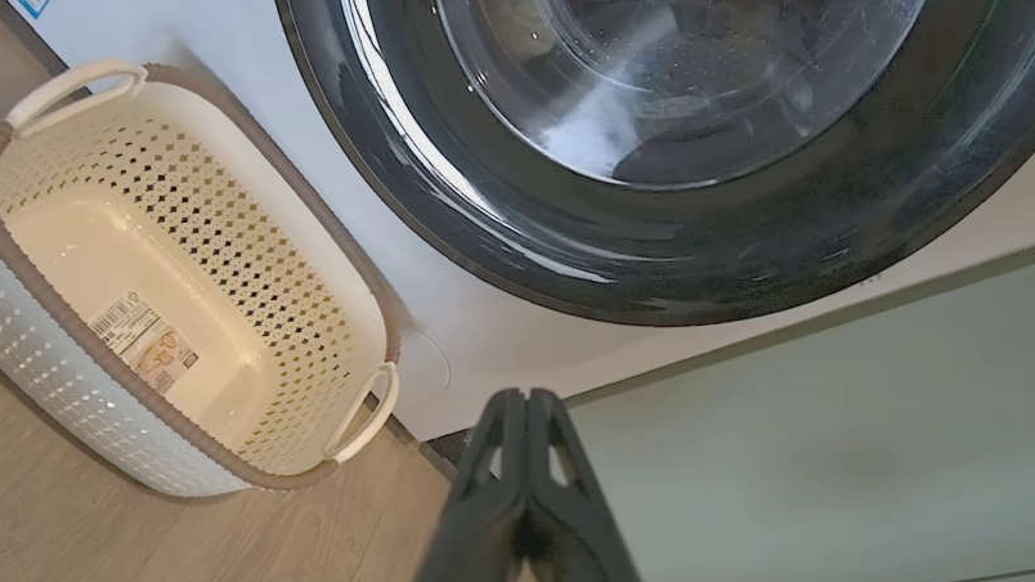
In the photo, is the basket near (161, 285) further right or further left than the white washing machine near (676, 101)?
Answer:
Left.
If the white washing machine near (676, 101) were slid to the basket near (161, 285), which way would it move in the image, down or up?
Answer:
Down.
Is the basket near (161, 285) wider than what fits between fingers that open to 20 cm? Yes or no?
Answer:
Yes.
